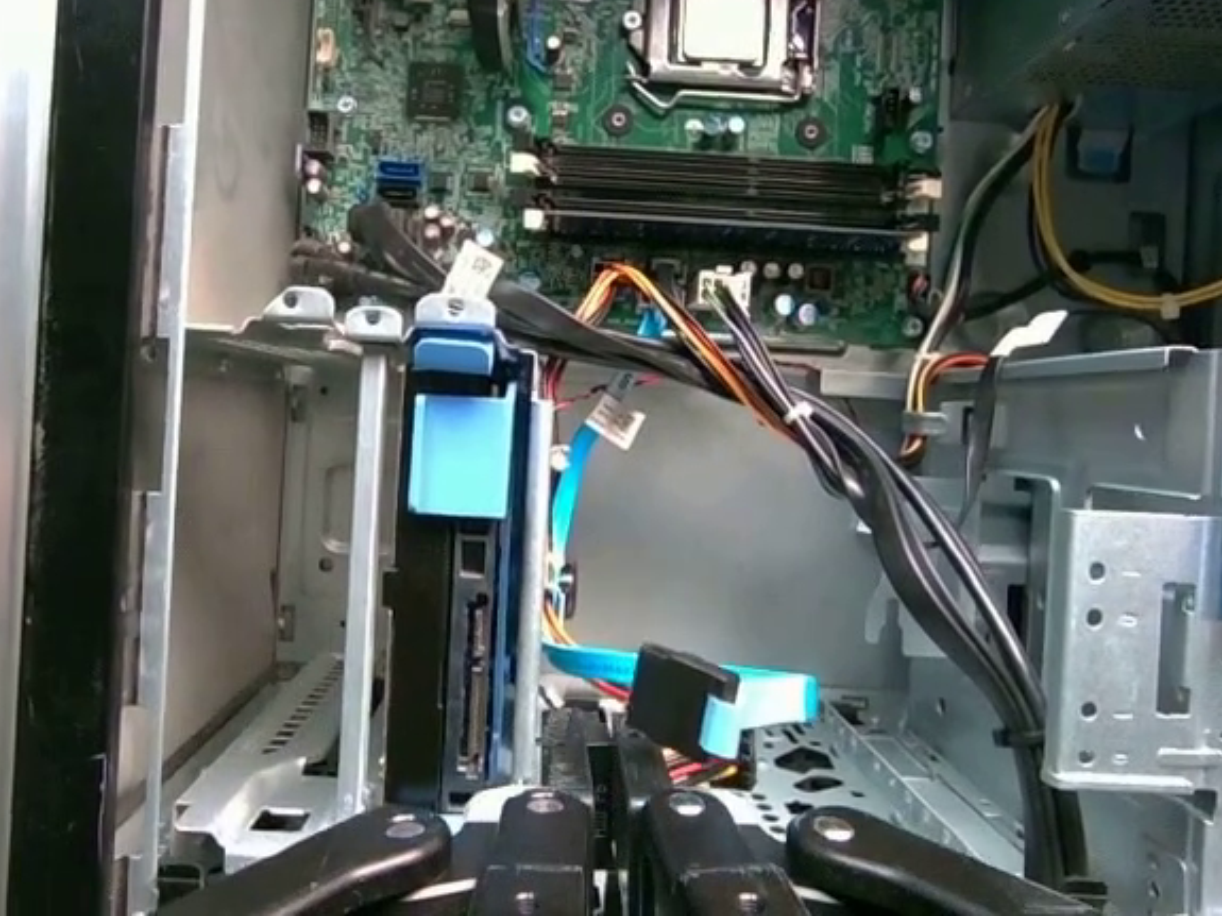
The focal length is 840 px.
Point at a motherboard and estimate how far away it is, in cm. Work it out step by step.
Pixel: (683, 88)
Edges: (309, 121), (936, 121)
Span in pixels = 936 - 309 = 627 px
Physical span ~ 24.2 cm
Distance from the camera = focal length * physical span / span in pixels = 840 * 24.2 / 627 = 32.4 cm
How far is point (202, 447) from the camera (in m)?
0.249
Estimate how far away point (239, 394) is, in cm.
27.7
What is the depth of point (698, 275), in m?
0.306
